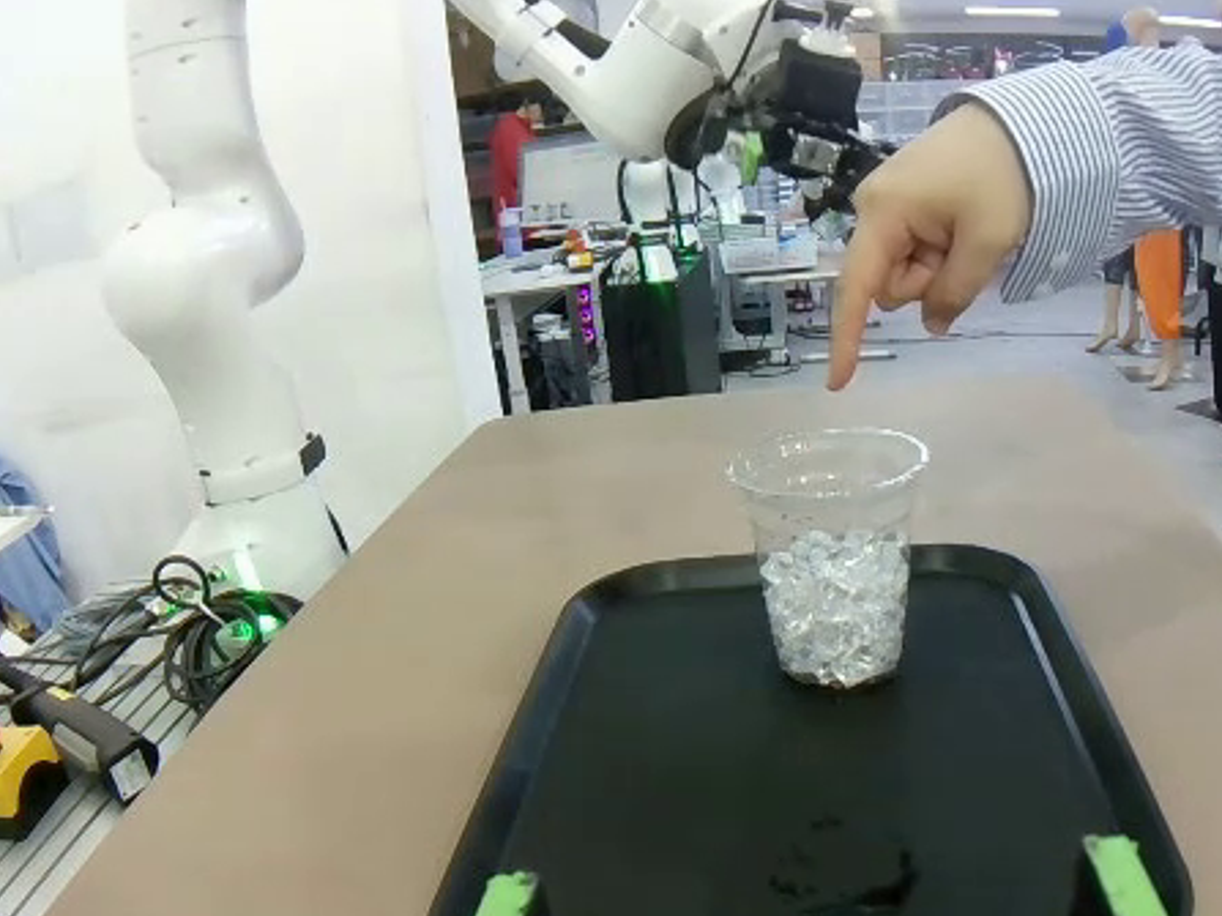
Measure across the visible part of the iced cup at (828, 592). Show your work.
Actual size: about 11.4 cm
Edges: (828, 430), (828, 684)
Size in pixels = 684 - 430 = 254 px
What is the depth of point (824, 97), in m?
0.59
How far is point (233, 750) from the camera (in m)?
0.46
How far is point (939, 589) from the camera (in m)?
0.52
